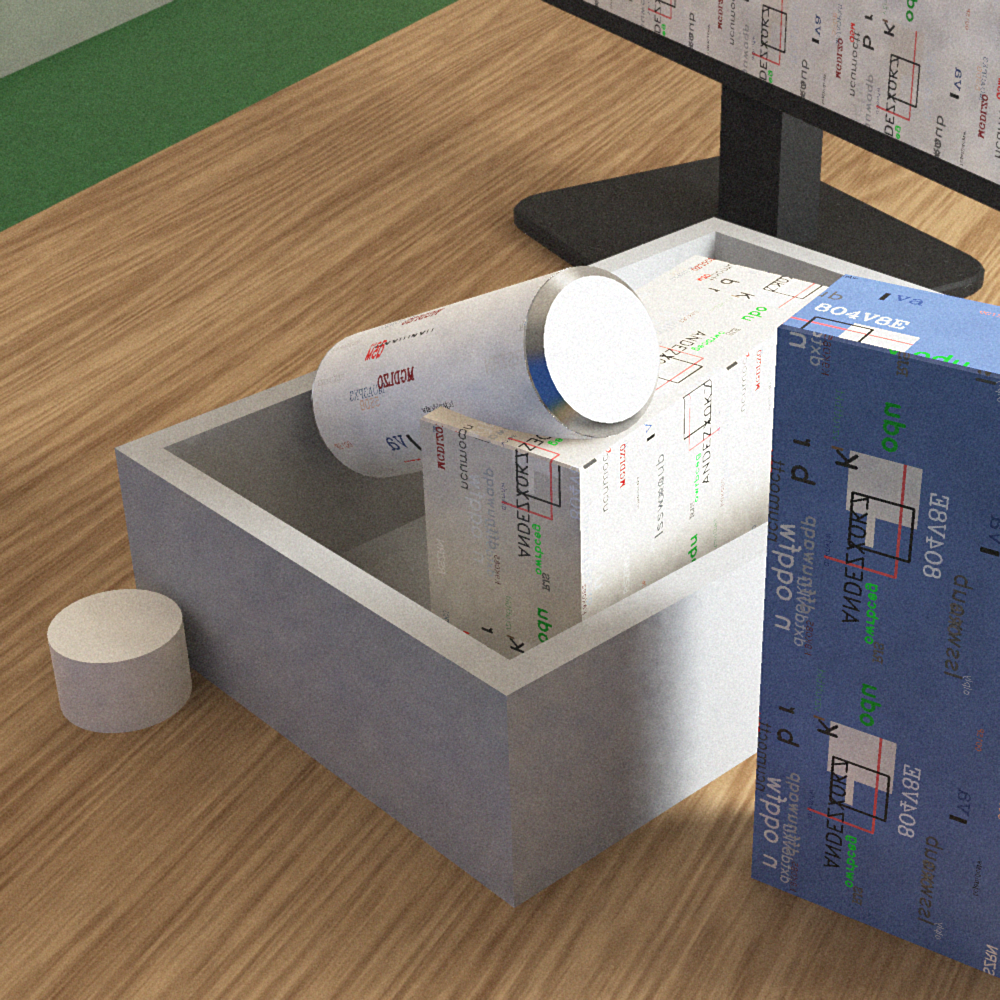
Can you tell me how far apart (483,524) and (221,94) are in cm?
377.7

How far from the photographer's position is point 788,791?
1.666 feet

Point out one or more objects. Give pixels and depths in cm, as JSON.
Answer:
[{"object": "can", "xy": [492, 369], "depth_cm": 55.6}, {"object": "cylinder", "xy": [120, 660], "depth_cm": 59.0}]

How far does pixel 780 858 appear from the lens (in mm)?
521

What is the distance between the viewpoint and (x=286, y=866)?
0.543m

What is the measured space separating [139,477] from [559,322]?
161 millimetres

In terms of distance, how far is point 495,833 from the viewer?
20.36 inches

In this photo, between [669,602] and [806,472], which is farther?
[669,602]

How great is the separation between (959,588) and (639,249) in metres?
0.342

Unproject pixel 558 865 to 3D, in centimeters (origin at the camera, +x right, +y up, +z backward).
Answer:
(1.7, -10.7, -53.1)

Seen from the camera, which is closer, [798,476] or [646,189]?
[798,476]

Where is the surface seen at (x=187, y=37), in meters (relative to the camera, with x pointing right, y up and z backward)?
(-0.793, 1.174, -4.615)

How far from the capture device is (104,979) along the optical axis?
0.504 m

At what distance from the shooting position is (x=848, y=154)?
3.534ft

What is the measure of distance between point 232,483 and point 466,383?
0.118 meters

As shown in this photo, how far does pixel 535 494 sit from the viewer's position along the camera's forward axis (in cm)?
55.8

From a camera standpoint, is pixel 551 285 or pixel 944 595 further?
pixel 551 285

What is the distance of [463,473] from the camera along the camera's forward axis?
57.4cm
